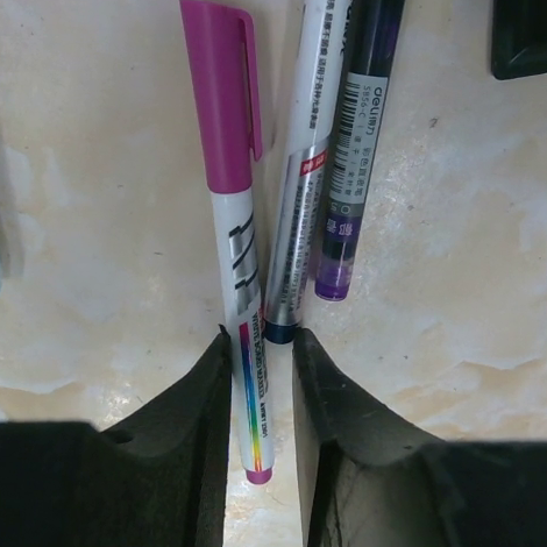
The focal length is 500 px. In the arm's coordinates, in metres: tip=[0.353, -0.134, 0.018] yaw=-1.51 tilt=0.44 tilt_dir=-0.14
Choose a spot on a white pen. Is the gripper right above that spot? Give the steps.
White pen: at (306, 121)
Going straight down, the gripper lands at: (265, 341)
Offset right in the image ~ 0.009 m
Offset up in the image ~ 0.064 m
Image right, in the arm's axes = (cos(yaw), sin(yaw)) = (cos(-1.51), sin(-1.51)) = (0.061, -0.998)
Image up, in the arm's axes = (-sin(yaw), cos(yaw)) = (0.998, 0.061)
Move = offset right * image right + offset up * image up = 0.009 * (0.061, -0.998) + 0.064 * (0.998, 0.061) = (0.064, -0.005) m
Target = tip + move = (0.353, -0.134) + (0.064, -0.005) = (0.417, -0.139) m
Length of the move = sqrt(0.064**2 + (-0.005)**2) = 0.064 m
Lined up (within 0.02 m)? 0.064 >= 0.02, so no
